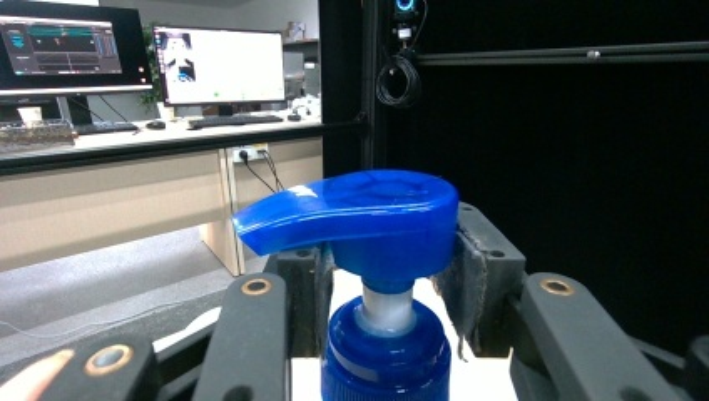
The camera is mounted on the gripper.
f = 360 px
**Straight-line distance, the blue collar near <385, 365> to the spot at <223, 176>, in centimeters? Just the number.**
167.0

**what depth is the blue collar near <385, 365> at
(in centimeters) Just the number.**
8.8

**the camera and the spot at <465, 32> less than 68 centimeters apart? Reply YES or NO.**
NO

